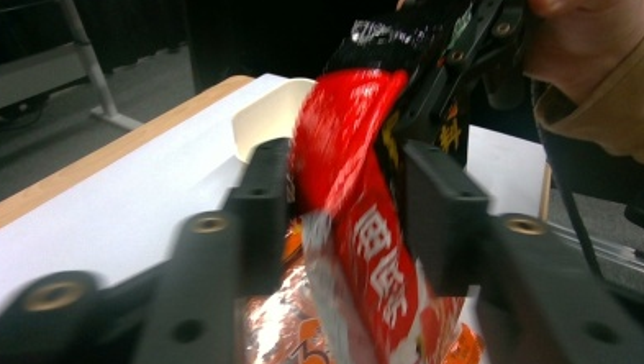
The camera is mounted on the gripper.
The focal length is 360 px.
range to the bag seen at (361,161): 9.1 cm
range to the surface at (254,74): 153.5 cm
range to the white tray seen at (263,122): 44.3 cm
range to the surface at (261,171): 9.4 cm
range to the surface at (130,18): 217.2 cm
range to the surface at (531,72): 22.4 cm
